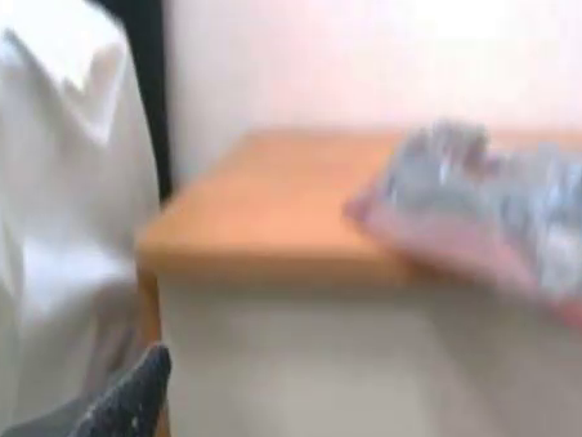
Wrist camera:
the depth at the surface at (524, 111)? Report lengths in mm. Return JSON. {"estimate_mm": 673}
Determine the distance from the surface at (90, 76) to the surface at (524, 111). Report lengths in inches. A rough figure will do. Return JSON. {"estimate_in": 17}
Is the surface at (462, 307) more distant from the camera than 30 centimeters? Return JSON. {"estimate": true}
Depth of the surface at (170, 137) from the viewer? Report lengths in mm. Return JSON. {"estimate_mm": 736}
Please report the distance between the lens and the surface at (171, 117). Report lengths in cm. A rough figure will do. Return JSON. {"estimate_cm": 73}
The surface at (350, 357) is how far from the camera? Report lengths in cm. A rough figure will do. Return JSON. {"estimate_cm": 39}
